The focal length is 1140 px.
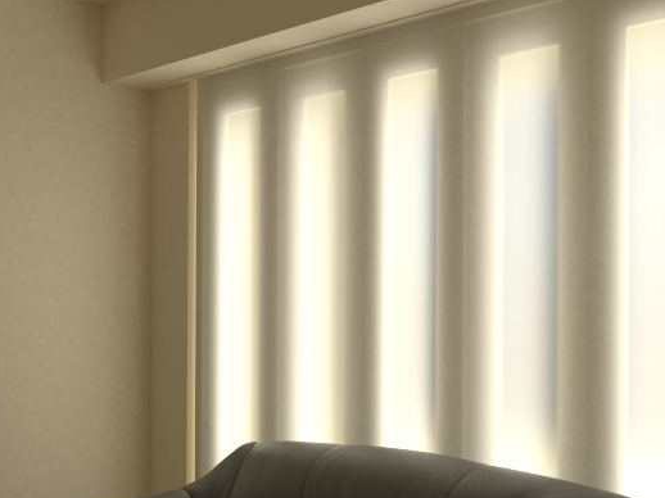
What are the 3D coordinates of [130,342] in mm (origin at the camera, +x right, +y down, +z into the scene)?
(-1053, 484, 5863)

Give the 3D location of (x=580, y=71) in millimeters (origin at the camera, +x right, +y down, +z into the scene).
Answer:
(846, -606, 4000)

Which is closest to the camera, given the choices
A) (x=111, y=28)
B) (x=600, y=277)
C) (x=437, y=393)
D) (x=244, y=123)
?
(x=600, y=277)

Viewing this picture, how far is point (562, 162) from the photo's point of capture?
4.03m

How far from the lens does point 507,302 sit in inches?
165

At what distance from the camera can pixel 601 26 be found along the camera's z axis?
13.0ft

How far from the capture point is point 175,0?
5342 mm

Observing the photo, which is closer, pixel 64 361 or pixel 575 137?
pixel 575 137

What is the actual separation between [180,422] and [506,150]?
2390 millimetres

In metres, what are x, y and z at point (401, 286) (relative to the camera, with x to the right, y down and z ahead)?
(0.27, 0.15, 4.58)

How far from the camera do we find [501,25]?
14.0 ft

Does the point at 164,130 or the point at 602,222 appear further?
the point at 164,130

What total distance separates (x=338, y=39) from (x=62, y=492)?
102 inches

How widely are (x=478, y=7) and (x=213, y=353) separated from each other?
83.8 inches

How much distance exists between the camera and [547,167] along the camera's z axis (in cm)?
408

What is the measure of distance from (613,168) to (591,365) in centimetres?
66

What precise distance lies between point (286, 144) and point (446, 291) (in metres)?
1.16

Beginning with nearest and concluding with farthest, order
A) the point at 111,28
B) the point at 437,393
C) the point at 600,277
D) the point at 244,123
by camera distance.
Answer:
the point at 600,277 → the point at 437,393 → the point at 244,123 → the point at 111,28

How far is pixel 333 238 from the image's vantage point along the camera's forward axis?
4.89 m

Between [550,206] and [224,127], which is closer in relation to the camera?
[550,206]

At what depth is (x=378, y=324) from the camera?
4666mm

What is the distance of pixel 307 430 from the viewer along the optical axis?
4.96 meters

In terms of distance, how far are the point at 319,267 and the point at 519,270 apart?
1079mm
